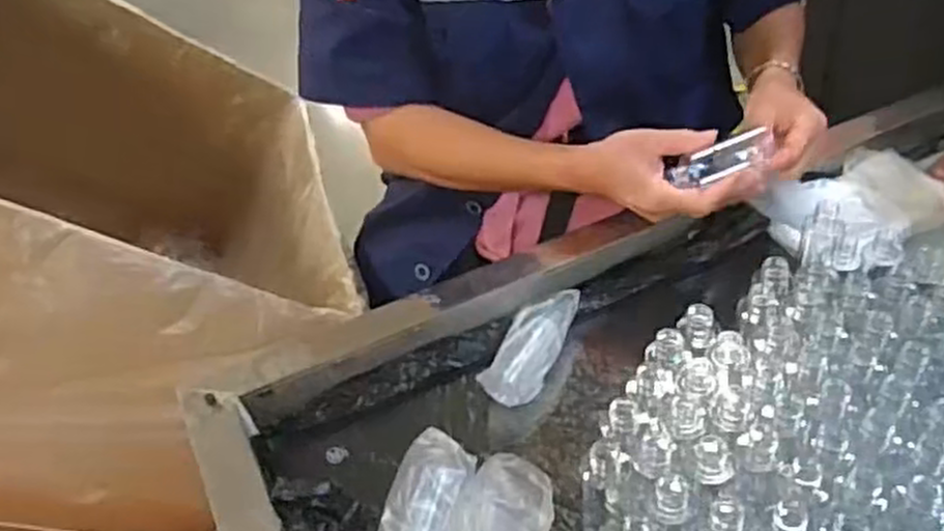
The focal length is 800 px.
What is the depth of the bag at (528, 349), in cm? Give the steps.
Opposite edges: (574, 289), (500, 406)
True size ≈ 11.2 cm
Size in pixels = sqrt((574 - 500)^2 + (406 - 289)^2) = 138 px
Depth = focal length * true size / size in pixels = 800 * 11.2 / 138 = 64.9 cm
